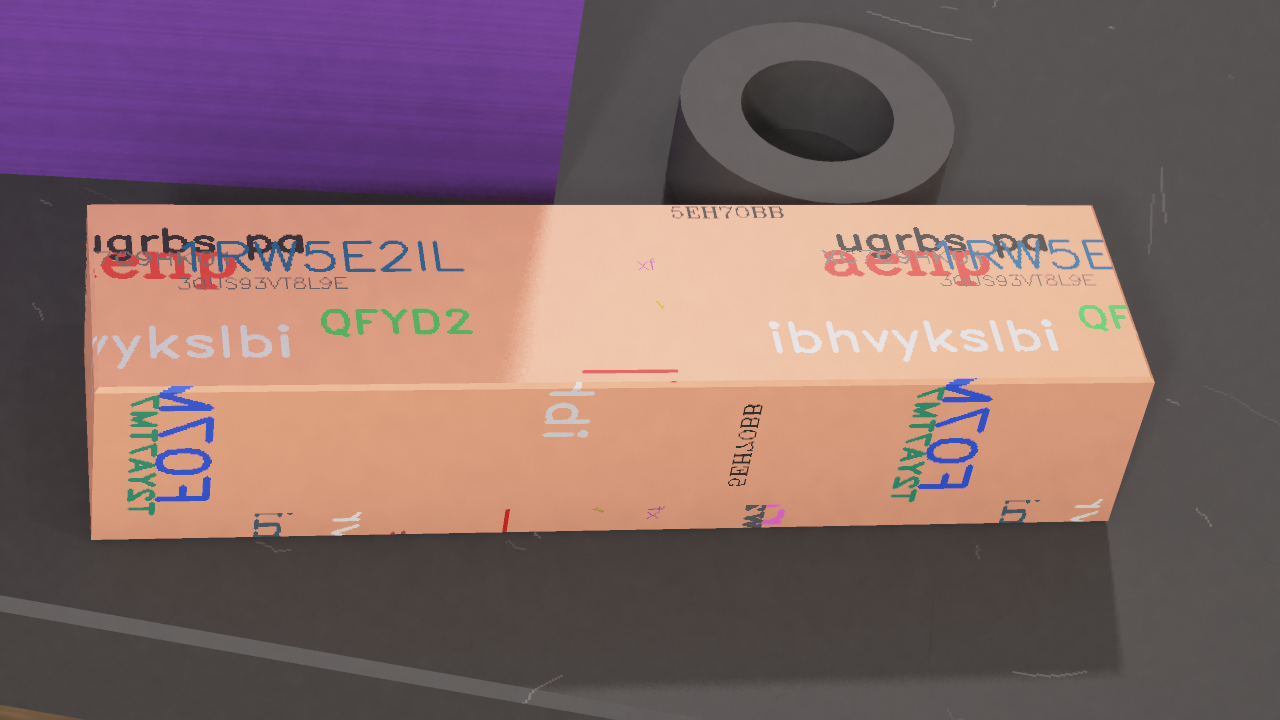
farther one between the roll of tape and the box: The roll of tape.
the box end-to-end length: 0.19 m.
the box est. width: 0.06 m.
